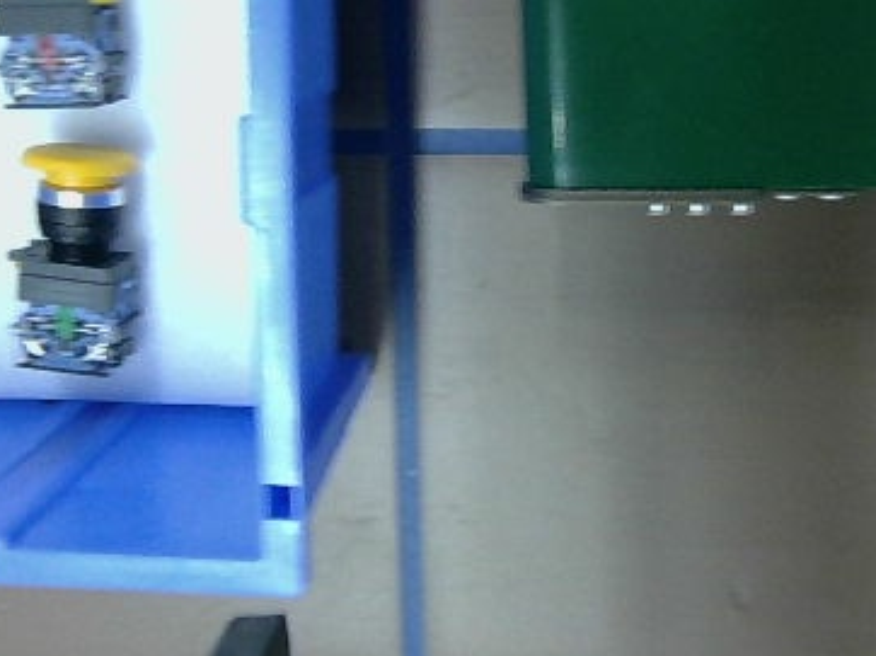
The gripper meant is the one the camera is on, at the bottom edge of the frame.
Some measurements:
> From the wrist camera, does the blue bin seen at (289, 376) show up left or right of the gripper?
left
> How far away along the pointing direction is the blue bin seen at (289, 376) from the gripper fingertips?
approx. 170 mm
